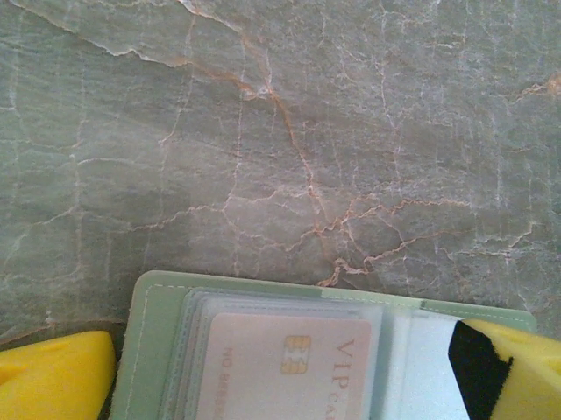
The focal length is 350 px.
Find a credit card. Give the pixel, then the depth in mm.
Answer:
[263,350], 100 mm

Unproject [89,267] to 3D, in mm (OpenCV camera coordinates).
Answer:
(-51, 16, 95)

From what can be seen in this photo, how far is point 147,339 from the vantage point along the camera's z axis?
0.099 meters

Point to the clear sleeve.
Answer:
(412, 346)

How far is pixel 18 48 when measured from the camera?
0.296 feet

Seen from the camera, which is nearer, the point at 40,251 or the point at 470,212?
the point at 40,251

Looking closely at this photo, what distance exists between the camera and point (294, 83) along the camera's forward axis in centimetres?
11.9

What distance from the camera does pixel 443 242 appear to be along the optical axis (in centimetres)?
14.1

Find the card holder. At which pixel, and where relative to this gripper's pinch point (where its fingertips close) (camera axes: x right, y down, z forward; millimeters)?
(153, 350), offset (-37, 6, 6)

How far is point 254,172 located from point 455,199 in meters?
0.088

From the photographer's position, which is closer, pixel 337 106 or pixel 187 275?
pixel 187 275

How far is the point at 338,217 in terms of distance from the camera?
123mm

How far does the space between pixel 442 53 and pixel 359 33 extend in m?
0.041

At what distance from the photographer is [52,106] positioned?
0.304ft

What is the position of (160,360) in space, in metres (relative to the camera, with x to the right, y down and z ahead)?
(-0.034, 0.044, 0.100)

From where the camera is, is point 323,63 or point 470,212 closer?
point 323,63

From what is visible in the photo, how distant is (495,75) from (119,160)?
0.163 meters

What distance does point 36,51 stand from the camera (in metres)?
0.092

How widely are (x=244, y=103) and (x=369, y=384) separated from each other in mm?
103

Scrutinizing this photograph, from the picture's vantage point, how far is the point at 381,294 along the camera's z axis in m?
0.129
